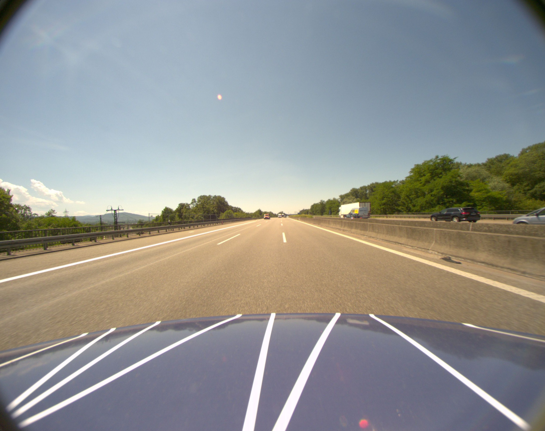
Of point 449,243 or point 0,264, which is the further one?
point 0,264

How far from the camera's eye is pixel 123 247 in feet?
36.8

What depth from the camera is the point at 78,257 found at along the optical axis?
28.8 ft

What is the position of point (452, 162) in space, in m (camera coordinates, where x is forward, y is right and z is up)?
(42.01, 39.25, 12.07)

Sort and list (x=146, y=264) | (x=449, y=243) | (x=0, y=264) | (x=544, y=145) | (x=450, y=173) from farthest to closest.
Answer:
(x=544, y=145) → (x=450, y=173) → (x=0, y=264) → (x=146, y=264) → (x=449, y=243)

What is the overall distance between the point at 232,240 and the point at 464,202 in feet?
146

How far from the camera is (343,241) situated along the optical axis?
11.0 meters

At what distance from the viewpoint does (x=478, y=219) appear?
60.5 feet

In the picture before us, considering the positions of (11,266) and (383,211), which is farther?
(383,211)

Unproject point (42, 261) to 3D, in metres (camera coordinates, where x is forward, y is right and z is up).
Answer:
(8.07, -9.74, -1.84)

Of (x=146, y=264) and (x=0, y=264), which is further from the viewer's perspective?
(x=0, y=264)

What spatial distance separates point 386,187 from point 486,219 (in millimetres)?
42664

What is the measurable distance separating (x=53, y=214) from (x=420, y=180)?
10401 cm

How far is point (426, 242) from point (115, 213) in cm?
4708

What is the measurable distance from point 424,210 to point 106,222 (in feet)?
345

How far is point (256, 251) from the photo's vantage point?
28.9 ft

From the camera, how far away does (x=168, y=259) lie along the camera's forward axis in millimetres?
7854

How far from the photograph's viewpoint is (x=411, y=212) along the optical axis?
44640 mm

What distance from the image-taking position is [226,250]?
9.43 m

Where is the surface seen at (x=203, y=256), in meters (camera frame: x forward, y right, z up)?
(8.18, -2.99, -1.65)

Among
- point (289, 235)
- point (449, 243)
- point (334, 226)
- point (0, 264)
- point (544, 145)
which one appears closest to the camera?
point (449, 243)

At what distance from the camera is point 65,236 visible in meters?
11.7

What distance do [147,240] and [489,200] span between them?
53.2 m
